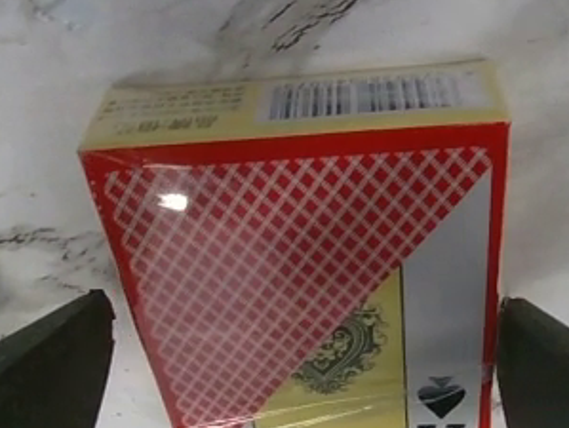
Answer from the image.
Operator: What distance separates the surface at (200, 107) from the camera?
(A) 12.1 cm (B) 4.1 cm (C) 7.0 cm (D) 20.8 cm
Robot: A
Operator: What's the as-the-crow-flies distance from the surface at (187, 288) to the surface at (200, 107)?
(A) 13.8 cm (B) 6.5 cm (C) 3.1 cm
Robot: C
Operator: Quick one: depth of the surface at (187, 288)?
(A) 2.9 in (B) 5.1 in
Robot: B
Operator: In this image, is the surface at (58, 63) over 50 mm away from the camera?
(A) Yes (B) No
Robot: A
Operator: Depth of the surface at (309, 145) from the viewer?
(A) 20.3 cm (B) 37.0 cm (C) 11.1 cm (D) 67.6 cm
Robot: C
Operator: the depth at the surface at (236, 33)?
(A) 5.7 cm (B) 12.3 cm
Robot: B
